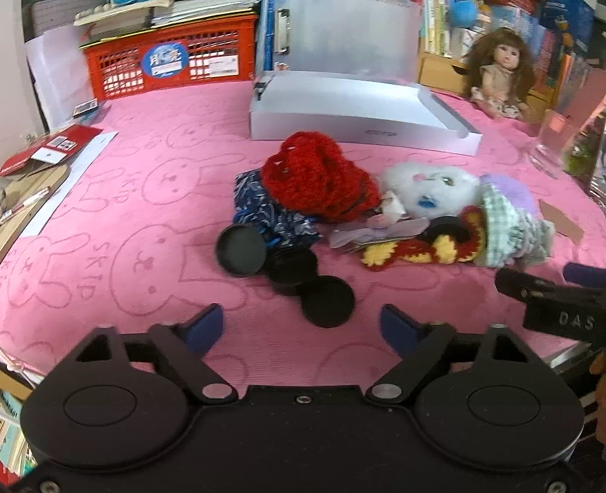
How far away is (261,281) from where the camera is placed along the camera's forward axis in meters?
0.187

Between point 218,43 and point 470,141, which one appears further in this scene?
point 218,43

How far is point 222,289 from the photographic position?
181 mm

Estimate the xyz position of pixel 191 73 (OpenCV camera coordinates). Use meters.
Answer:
(-0.233, -0.357, 0.491)

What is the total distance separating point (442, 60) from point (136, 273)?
2.438 feet

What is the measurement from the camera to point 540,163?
1.137 feet

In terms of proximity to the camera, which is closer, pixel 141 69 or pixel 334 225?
pixel 334 225

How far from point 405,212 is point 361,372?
12.3cm

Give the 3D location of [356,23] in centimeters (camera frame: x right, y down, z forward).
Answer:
(11.1, -46.3, 46.2)

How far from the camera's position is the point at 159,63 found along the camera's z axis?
46.0cm

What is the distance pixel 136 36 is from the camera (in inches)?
15.47

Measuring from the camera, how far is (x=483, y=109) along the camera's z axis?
50.6cm

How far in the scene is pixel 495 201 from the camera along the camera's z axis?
0.182 metres

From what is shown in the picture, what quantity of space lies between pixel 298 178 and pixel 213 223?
9.3 centimetres

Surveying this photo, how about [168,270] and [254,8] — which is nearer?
[168,270]

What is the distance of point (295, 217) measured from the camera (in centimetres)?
18.8

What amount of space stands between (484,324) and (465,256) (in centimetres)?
5.3
